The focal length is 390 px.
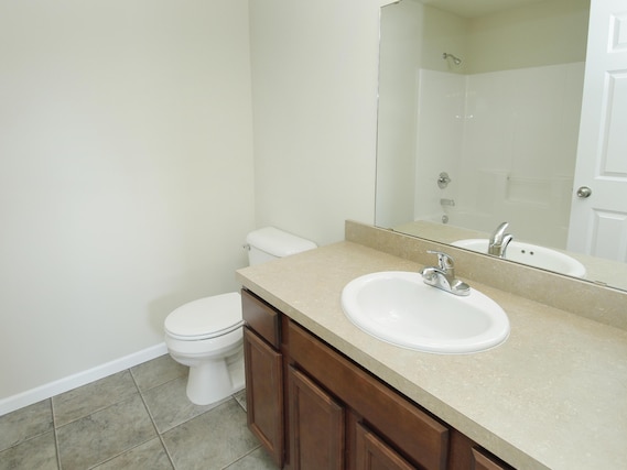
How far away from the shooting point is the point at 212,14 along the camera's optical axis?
2.23m

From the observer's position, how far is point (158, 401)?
201cm

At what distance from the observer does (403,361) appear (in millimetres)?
876

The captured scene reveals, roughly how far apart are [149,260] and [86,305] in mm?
394

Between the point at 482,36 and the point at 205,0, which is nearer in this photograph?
the point at 482,36

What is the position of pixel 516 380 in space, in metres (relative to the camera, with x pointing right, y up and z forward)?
(0.42, -0.30, 0.80)

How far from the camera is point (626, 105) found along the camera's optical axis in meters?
0.99

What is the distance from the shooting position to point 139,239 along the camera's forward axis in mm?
2211

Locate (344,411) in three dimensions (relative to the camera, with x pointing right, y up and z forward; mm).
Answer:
(85, -482, 1054)

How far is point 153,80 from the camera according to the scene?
2.10 metres

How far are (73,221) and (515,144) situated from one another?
2.04 m

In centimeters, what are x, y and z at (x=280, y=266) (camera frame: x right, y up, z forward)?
(-13, -12, 151)

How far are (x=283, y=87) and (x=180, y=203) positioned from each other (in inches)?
35.7

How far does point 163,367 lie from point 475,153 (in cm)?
205

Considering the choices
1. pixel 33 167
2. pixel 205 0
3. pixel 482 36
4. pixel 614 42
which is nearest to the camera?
pixel 614 42

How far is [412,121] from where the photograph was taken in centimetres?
158

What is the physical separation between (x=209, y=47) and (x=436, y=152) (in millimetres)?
1531

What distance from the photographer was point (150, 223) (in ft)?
7.32

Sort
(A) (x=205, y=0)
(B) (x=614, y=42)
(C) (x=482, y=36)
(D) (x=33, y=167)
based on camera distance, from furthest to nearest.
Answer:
1. (A) (x=205, y=0)
2. (D) (x=33, y=167)
3. (C) (x=482, y=36)
4. (B) (x=614, y=42)

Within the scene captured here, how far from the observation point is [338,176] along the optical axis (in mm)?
1886

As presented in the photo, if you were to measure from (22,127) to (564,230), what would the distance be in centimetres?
224

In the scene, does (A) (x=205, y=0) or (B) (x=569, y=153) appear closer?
(B) (x=569, y=153)
